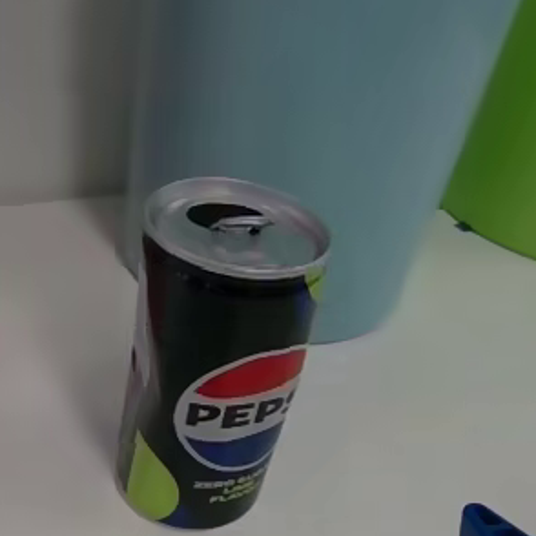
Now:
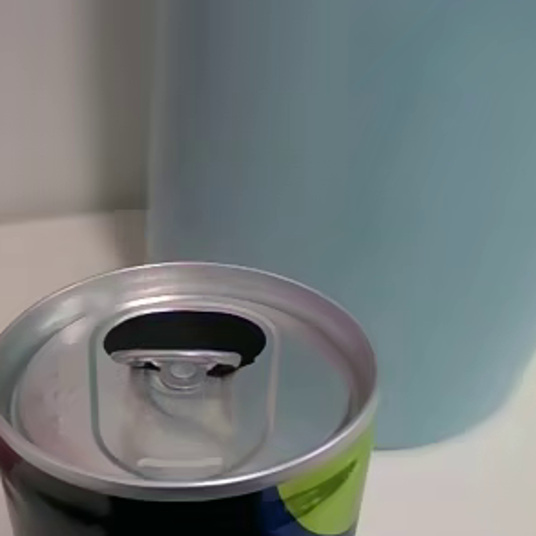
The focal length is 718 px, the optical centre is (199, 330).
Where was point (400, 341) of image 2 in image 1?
hidden
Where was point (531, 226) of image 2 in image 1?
[399, 171]
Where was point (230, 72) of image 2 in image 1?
[209, 72]
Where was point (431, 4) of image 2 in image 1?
[333, 29]
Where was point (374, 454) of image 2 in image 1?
[306, 346]
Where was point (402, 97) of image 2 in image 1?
[318, 85]
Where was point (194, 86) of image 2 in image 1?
[181, 83]
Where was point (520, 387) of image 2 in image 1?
[402, 306]
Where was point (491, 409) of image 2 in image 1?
[383, 316]
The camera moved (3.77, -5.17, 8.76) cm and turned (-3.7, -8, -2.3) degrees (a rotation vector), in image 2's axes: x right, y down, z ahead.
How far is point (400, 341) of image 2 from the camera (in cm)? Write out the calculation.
Match in image 1: hidden, so can't triangulate
Depth by eye ≈ 20.2 cm
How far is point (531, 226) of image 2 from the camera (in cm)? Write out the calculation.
Match in image 1: (399, 171)
Lens distortion: small
Without the rotation = (399, 171) rotated by (3.7, 8, 2.3) degrees = (524, 123)
Shift in y = 123 - 226 = -103 px
Pixels from centre = 123 - 330 = -207 px
Depth = (focal length · move down - pixels from centre · move ahead) / shift = (718 · (-5.17) - (-207) · 8.76) / (-103) = (-3712.06 - (-1813.32)) / (-103) = -1898.74 / (-103) = 18.4 cm
